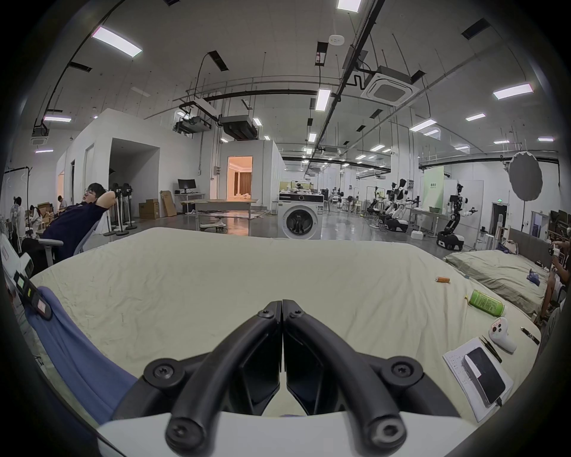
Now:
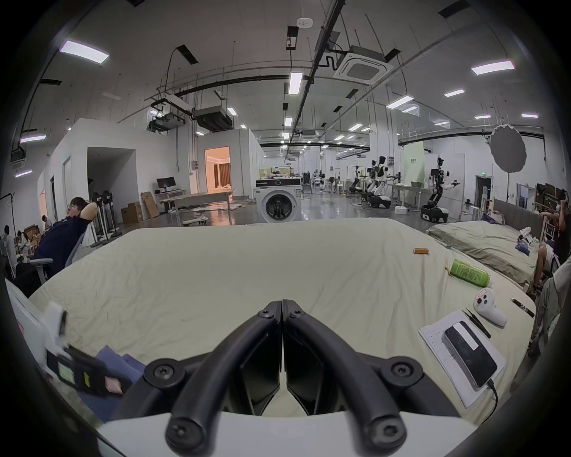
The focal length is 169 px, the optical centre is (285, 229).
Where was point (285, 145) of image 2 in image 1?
[306, 160]
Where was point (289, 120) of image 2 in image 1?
[313, 135]
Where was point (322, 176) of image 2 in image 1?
[341, 194]
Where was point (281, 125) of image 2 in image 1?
[304, 140]
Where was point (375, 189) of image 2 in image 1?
[393, 212]
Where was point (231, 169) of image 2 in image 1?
[252, 178]
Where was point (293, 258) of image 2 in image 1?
[323, 278]
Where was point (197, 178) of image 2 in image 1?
[218, 183]
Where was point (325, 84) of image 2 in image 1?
[351, 103]
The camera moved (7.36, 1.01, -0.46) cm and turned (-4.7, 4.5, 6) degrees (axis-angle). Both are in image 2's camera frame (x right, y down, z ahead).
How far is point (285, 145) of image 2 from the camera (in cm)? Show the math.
Match in image 1: (306, 160)
Lens distortion: too large to triangulate
Depth: about 742.5 cm
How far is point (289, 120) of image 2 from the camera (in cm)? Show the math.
Match in image 1: (313, 135)
Lens distortion: too large to triangulate
Depth: about 652.4 cm
